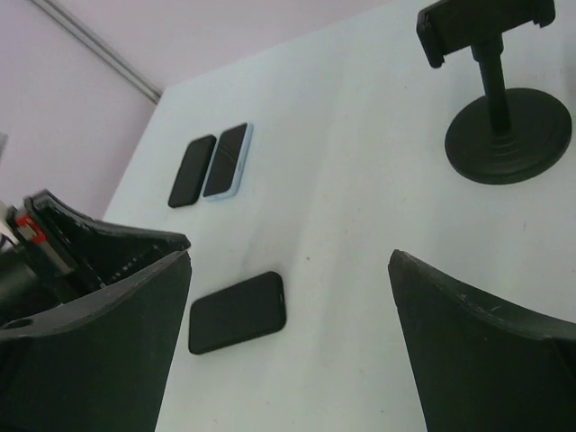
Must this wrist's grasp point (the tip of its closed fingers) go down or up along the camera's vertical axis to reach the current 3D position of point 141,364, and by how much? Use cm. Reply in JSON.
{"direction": "down", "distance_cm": 2.6}

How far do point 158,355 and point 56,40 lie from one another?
3.030ft

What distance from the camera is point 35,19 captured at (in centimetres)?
74.2

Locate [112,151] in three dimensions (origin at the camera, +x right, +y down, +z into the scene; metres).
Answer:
(-0.446, -0.165, 0.866)

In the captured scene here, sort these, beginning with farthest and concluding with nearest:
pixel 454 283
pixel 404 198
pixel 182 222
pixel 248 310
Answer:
pixel 182 222 > pixel 248 310 > pixel 404 198 > pixel 454 283

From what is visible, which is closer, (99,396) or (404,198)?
(99,396)

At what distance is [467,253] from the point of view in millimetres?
336

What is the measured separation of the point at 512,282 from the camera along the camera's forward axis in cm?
30.5

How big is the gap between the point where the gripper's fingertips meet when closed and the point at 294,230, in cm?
32.0

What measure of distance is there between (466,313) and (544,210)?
299 mm

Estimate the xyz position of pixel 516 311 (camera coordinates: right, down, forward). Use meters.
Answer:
(0.053, 0.022, 0.083)

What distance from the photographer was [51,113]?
30.00 inches

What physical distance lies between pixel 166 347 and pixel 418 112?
420 mm

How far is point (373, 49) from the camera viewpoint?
1.777 ft

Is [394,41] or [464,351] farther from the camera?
[394,41]

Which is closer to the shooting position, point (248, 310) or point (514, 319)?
point (514, 319)

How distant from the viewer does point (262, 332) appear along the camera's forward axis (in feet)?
1.366

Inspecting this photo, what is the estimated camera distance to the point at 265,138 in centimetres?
59.4

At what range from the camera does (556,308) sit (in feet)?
0.919

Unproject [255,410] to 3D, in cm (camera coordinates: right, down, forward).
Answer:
(-4.1, 21.3, 38.6)

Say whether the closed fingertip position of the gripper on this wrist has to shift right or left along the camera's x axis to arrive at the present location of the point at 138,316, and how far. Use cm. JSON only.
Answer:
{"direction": "left", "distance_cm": 4.3}

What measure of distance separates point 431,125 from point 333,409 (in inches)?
13.21

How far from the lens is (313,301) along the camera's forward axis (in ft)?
1.333

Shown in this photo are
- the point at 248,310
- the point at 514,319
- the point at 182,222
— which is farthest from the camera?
the point at 182,222

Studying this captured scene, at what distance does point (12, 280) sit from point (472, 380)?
277mm

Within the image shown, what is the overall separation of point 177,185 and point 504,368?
65.0cm

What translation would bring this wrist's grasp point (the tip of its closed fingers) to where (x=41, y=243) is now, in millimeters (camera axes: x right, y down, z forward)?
(-170, 0, 88)
